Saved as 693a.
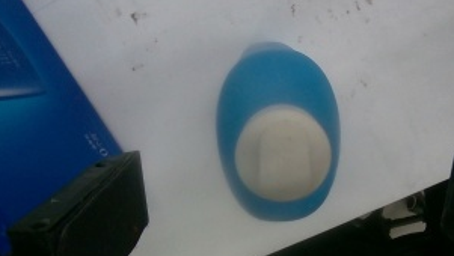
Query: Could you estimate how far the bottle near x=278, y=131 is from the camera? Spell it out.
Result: one hundred three millimetres
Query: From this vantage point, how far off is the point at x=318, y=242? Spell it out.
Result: four hundred forty-eight millimetres
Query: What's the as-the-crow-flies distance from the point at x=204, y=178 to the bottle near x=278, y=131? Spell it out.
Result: two hundred seven millimetres
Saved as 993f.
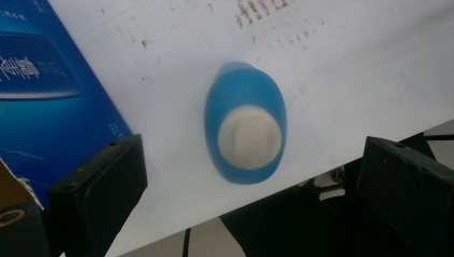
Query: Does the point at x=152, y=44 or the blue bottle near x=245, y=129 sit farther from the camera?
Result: the point at x=152, y=44
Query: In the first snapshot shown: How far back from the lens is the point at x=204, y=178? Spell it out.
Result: three hundred two millimetres
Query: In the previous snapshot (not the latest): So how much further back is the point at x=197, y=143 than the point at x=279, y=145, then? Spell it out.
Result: one hundred ninety-three millimetres
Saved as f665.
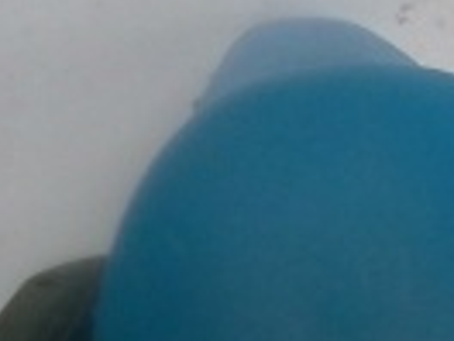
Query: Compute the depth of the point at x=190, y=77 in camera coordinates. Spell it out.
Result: two hundred thirteen millimetres
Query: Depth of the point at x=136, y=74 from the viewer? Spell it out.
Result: two hundred fourteen millimetres
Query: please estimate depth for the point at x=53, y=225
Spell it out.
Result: two hundred twenty-four millimetres
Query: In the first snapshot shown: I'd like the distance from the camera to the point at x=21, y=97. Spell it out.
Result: two hundred thirty millimetres
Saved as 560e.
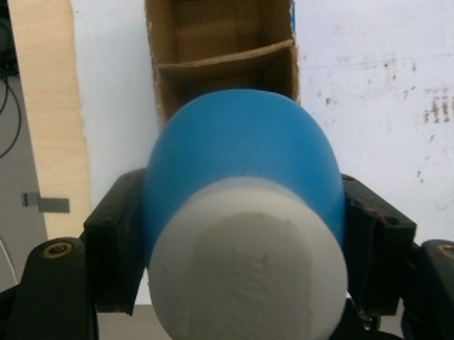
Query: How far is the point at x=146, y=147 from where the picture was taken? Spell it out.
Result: three hundred eighty millimetres
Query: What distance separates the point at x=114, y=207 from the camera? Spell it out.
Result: seventy-six millimetres
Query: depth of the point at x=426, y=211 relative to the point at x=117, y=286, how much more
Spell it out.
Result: three hundred fourteen millimetres
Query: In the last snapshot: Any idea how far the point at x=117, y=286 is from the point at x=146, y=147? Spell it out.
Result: three hundred twenty-three millimetres
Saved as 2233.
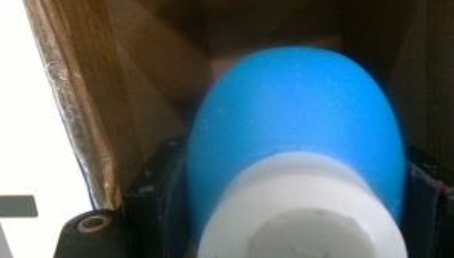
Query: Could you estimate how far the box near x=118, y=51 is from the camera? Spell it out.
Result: one hundred millimetres
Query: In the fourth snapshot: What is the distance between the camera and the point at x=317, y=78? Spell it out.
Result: three hundred sixty-four millimetres
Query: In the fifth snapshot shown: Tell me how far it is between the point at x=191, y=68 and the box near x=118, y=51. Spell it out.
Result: seventy-seven millimetres
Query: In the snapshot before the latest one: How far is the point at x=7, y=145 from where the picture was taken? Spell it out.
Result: one thousand twenty-nine millimetres
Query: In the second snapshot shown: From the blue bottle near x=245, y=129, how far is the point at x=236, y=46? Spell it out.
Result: one hundred eighty-five millimetres
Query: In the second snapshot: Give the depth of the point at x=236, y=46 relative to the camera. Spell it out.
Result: two hundred seventy-two millimetres
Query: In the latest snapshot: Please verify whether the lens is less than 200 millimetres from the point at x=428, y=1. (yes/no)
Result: yes
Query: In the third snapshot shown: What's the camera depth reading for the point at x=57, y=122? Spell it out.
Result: two hundred eighteen millimetres
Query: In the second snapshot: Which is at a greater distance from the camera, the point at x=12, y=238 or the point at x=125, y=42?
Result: the point at x=125, y=42
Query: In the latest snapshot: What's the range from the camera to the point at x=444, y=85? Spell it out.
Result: eighty-five millimetres
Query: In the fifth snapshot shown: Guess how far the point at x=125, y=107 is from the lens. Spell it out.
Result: ninety-eight millimetres
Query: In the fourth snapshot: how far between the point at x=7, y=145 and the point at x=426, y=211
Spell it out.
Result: one thousand two hundred nine millimetres
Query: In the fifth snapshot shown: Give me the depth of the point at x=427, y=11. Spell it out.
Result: ninety-two millimetres
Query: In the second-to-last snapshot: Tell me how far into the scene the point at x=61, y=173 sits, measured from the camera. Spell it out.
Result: four hundred millimetres
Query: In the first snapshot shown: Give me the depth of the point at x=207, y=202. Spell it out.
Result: three hundred seven millimetres
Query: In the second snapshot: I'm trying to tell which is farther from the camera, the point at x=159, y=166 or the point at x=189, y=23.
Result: the point at x=159, y=166
